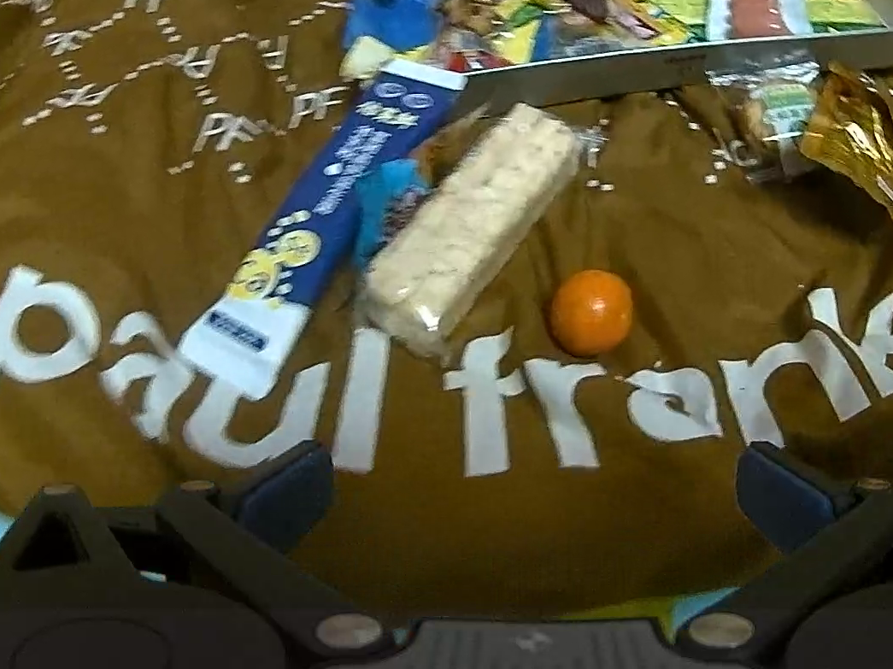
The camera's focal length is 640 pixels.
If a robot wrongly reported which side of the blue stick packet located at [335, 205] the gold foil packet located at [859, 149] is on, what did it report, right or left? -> left
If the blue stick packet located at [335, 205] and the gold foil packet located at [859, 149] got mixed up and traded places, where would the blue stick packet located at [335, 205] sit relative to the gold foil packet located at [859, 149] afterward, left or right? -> right
